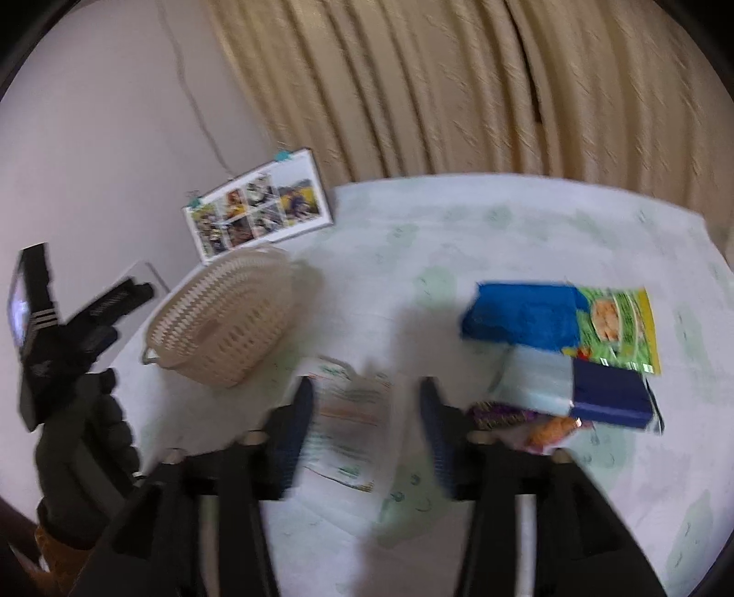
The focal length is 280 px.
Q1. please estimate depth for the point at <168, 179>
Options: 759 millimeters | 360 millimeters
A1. 759 millimeters

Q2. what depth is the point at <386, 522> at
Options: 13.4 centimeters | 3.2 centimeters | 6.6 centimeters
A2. 13.4 centimeters

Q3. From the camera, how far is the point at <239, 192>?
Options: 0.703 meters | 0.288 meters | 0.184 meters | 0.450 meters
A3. 0.450 meters

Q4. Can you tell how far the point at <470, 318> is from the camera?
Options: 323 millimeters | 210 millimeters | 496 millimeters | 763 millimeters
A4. 210 millimeters

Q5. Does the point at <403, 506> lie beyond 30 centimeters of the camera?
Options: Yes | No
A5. No

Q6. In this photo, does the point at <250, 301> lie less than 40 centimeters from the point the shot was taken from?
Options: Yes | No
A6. Yes

